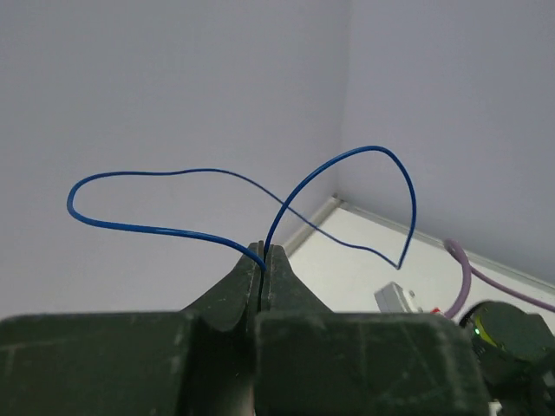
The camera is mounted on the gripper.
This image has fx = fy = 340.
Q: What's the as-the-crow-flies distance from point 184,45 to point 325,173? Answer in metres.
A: 0.574 metres
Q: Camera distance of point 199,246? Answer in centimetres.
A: 62.4 centimetres
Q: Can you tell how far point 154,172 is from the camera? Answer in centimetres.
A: 48.1 centimetres
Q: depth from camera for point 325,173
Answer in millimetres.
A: 945 millimetres
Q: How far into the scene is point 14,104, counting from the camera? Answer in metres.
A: 0.321 metres
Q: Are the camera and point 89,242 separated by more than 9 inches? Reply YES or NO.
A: YES
